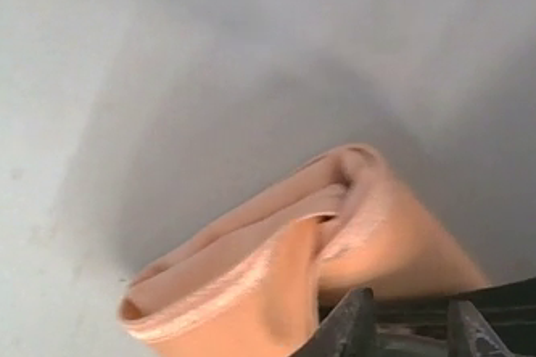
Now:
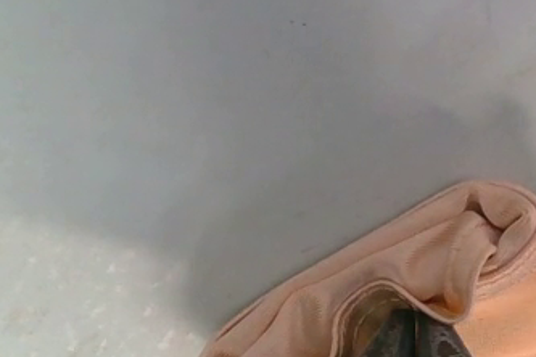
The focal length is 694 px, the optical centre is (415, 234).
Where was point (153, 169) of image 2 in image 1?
[119, 124]
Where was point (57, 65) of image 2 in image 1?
[52, 51]
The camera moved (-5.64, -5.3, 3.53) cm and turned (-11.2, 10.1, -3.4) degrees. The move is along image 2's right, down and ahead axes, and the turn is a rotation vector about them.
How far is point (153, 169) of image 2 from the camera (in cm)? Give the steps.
Same point in image 1: (119, 124)
Lens distortion: small
Corrected for the turn = (119, 124) rotated by (11.2, -10.1, 3.4) degrees = (-50, -66)
Shift in y = -66 - 169 = -235 px
Pixels from centre = -66 - 234 = -300 px
Depth = (focal length * move down - pixels from centre * move ahead) / shift = (694 * (-5.3) - (-300) * 3.53) / (-235) = (-3678.2 - (-1059)) / (-235) = -2619.2 / (-235) = 11.1 cm
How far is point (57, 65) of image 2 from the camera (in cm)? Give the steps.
Same point in image 1: (52, 51)
Lens distortion: small
Corrected for the turn = (52, 51) rotated by (11.2, -10.1, 3.4) degrees = (-144, -170)
Shift in y = -170 - 65 = -235 px
Pixels from centre = -170 - 234 = -404 px
Depth = (focal length * move down - pixels from centre * move ahead) / shift = (694 * (-5.3) - (-404) * 3.53) / (-235) = (-3678.2 - (-1426.12)) / (-235) = -2252.08 / (-235) = 9.6 cm
